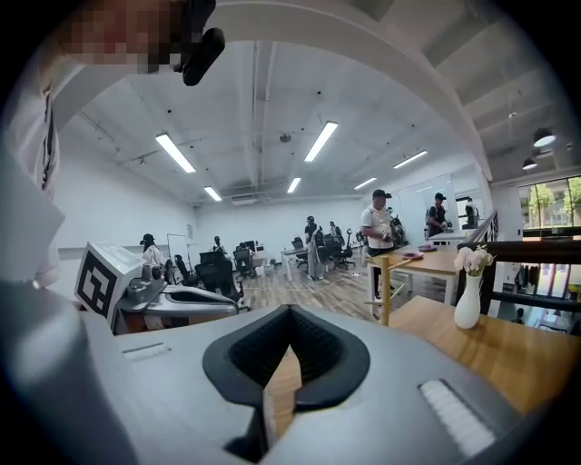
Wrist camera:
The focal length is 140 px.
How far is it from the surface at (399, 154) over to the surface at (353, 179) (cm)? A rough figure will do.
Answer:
Roughly 241 cm in a straight line.
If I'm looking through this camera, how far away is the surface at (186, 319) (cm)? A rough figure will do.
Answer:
The camera is 12 cm from the surface at (186, 319).
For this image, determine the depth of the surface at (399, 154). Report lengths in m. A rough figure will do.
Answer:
3.78 m, roughly.
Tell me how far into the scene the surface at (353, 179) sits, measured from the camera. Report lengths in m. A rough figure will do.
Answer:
It's 5.97 m away.
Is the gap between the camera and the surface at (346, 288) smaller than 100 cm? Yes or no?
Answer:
no
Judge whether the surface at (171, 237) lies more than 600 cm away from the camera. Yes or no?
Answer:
no
